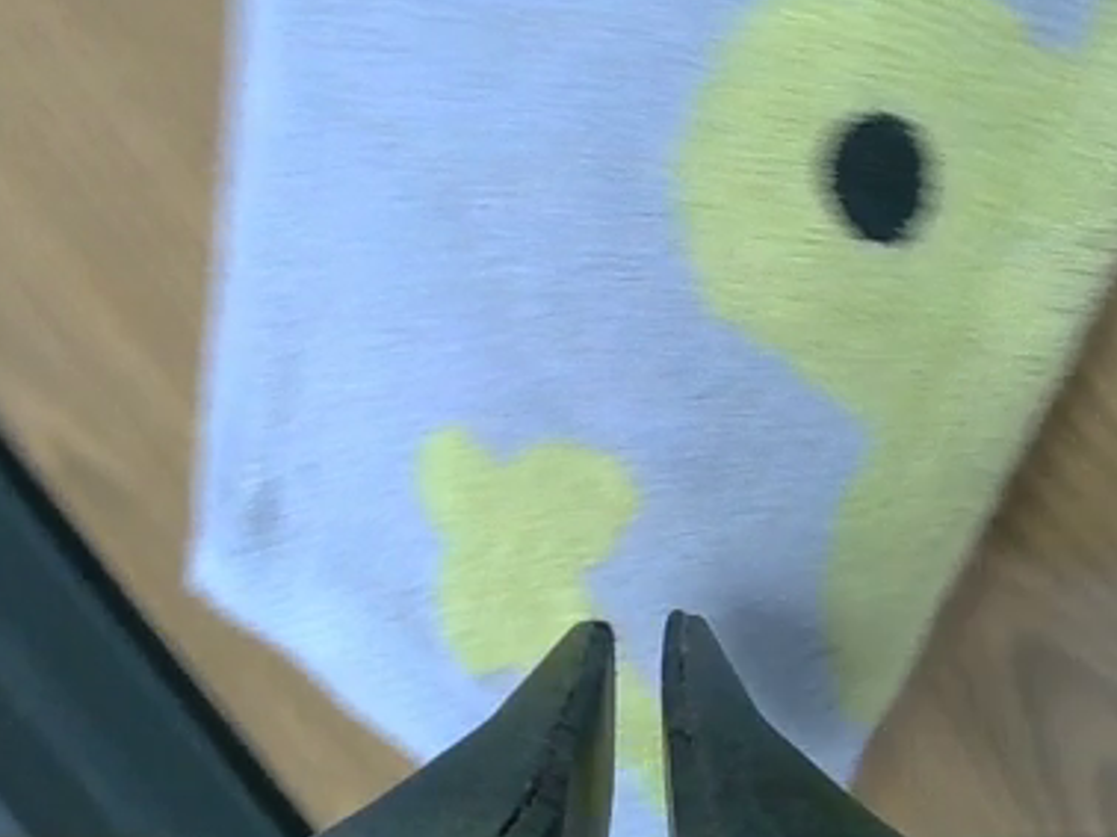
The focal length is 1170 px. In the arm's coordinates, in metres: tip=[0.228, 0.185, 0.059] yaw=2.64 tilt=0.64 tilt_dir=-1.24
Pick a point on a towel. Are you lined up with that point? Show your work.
Towel: pixel (704, 137)
Going straight down, the gripper lands at: (730, 554)
Offset right in the picture ≈ -0.005 m
Offset up in the picture ≈ 0.058 m
Picture right, in the arm's axes = (cos(yaw), sin(yaw)) = (cos(2.64), sin(2.64)) = (-0.877, 0.481)
Picture up, in the arm's axes = (-sin(yaw), cos(yaw)) = (-0.481, -0.877)
Move = offset right * picture right + offset up * picture up = -0.005 * (-0.877, 0.481) + 0.058 * (-0.481, -0.877) = (-0.024, -0.053) m
Target = tip + move = (0.228, 0.185) + (-0.024, -0.053) = (0.204, 0.132) m
Distance to move = sqrt((-0.024)^2 + (-0.053)^2) = 0.058 m
Lined up (within 0.02 m)? 0.058 >= 0.02, so no
